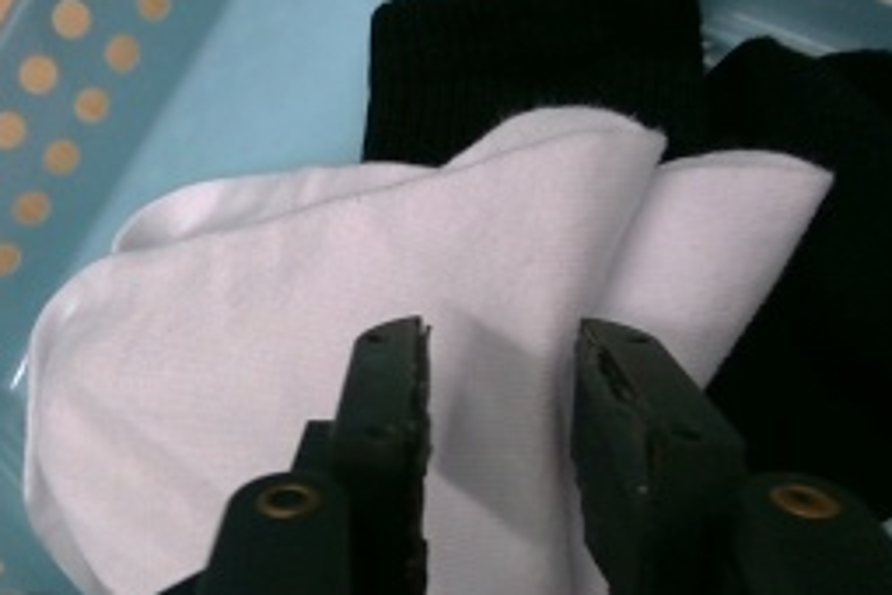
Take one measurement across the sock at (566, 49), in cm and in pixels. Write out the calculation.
Actual span ≈ 6.9 cm
Edges: (373, 55), (701, 46)
Apparent span = √((701 - 373)² + (55 - 46)²) = 328 px
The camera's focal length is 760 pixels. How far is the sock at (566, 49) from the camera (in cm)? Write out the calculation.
Distance = focal length × actual span / apparent span = 760 × 6.9 / 328 = 16.0 cm
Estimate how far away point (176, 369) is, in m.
0.152
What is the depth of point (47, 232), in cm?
19.5
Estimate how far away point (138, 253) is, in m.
0.173
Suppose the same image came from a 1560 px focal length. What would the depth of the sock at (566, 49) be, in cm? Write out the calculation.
Distance = focal length × actual span / apparent span = 1560 × 6.9 / 328 = 32.8 cm
